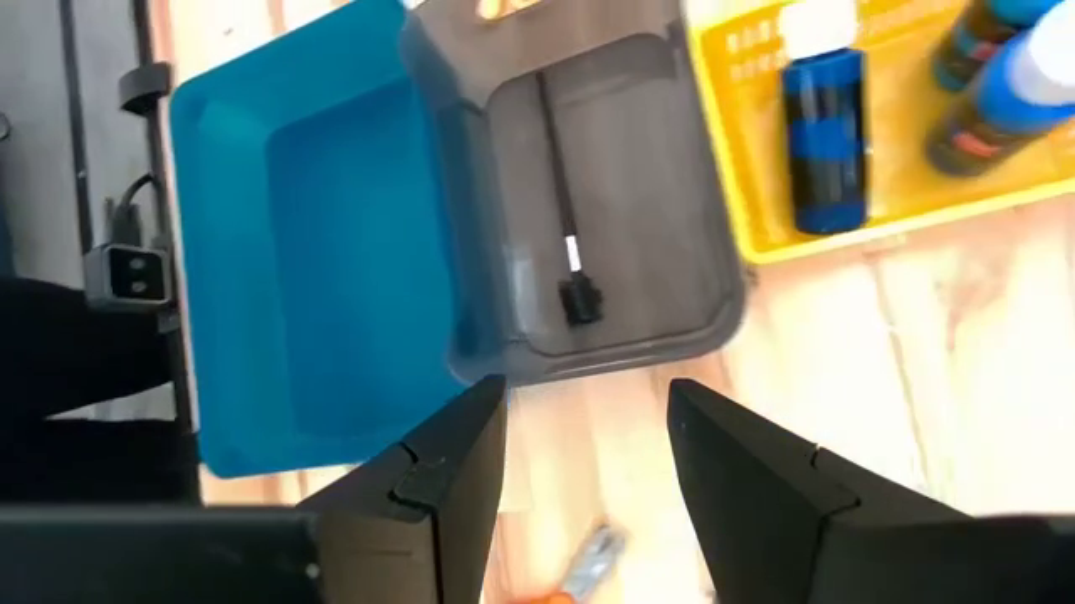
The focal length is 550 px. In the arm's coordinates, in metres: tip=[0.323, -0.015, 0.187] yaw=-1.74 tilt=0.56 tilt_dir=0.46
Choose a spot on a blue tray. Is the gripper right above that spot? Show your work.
Blue tray: pixel (323, 304)
Where the gripper would land: (685, 369)
Error right in the picture ≈ -0.249 m
Error up in the picture ≈ 0.043 m
Picture right, in the arm's axes = (cos(yaw), sin(yaw)) = (cos(-1.74), sin(-1.74)) = (-0.168, -0.986)
Picture up, in the arm's axes = (-sin(yaw), cos(yaw)) = (0.986, -0.168)
Move = error right · picture right + error up · picture up = -0.249 · (-0.168, -0.986) + 0.043 · (0.986, -0.168) = (0.084, 0.238) m
Target = tip + move = (0.323, -0.015) + (0.084, 0.238) = (0.407, 0.223) m
Length of the move = √(0.084² + 0.238²) = 0.252 m
Lined up (within 0.02 m)? 0.252 ≥ 0.02, so no
